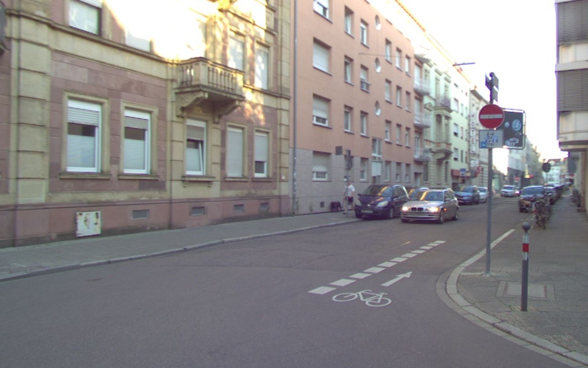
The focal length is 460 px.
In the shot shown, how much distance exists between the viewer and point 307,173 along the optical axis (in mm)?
22035

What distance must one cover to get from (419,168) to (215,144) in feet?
81.3

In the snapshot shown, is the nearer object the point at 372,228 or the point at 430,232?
the point at 430,232

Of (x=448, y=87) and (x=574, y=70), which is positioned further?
(x=448, y=87)

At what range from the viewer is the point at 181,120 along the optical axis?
1509cm

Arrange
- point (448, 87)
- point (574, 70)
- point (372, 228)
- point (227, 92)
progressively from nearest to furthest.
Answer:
point (227, 92) → point (372, 228) → point (574, 70) → point (448, 87)

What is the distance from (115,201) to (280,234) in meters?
5.14

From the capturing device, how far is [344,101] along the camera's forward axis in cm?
2546

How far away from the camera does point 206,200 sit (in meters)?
15.9

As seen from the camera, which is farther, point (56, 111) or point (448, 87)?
point (448, 87)

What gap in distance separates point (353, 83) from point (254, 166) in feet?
34.1

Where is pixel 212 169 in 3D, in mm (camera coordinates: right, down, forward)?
(-2782, -475, 16291)

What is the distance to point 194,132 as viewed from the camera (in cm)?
1576

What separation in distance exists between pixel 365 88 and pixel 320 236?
16267 mm

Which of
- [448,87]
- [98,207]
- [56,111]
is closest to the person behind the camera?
[56,111]

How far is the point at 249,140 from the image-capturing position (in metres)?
18.3

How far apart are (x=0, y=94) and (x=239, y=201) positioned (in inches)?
341

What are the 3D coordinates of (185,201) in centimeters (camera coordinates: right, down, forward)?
(-348, 53, 1525)

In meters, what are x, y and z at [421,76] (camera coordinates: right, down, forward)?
(10.84, -8.87, 38.51)

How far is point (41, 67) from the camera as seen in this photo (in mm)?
11252

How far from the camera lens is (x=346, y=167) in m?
21.7

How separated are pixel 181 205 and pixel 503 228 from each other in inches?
485

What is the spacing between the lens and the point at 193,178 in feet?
50.3
